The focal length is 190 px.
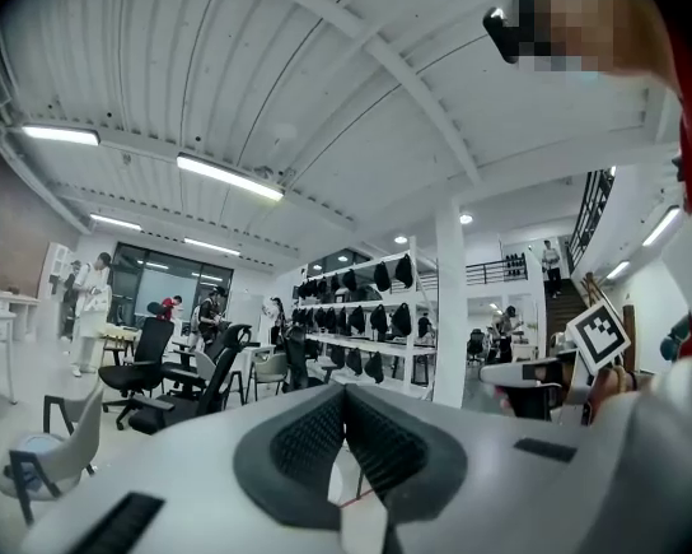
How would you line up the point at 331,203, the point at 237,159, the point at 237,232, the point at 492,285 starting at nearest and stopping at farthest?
1. the point at 237,159
2. the point at 331,203
3. the point at 237,232
4. the point at 492,285

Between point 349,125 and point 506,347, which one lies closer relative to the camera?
point 349,125

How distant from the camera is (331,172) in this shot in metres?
2.124

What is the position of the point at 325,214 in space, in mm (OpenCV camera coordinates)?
(-305, -925, 2768)

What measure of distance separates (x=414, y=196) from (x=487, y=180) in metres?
0.915

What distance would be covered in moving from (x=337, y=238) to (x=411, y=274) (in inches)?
85.80

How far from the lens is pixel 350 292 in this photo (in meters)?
2.321

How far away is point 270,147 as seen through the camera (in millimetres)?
1751

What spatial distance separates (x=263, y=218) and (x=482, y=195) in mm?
3251

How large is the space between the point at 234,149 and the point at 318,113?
102.6 cm

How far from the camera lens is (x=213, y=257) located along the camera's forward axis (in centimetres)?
434.2

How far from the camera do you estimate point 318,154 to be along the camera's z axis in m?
1.866

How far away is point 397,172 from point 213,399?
2.652 meters

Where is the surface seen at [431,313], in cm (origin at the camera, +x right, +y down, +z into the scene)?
(83.7, 35.1, 176.0)

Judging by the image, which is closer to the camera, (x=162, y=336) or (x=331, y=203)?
(x=162, y=336)

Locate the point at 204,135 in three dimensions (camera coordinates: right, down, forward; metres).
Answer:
(-1.450, -1.511, 1.477)

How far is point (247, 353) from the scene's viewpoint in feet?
7.313

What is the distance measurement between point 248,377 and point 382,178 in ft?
9.763

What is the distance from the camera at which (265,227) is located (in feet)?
11.415

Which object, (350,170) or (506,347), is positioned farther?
(506,347)

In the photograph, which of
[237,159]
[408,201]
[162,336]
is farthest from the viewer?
[408,201]

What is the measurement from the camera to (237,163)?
1937 millimetres

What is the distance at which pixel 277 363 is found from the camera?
2.066 meters
